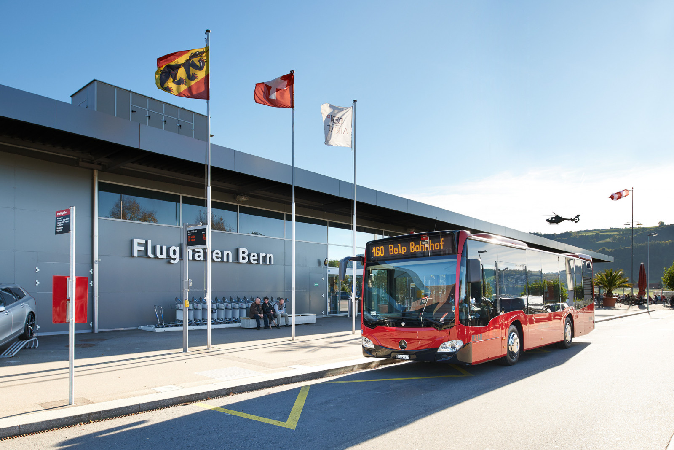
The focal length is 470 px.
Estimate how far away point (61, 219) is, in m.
6.852
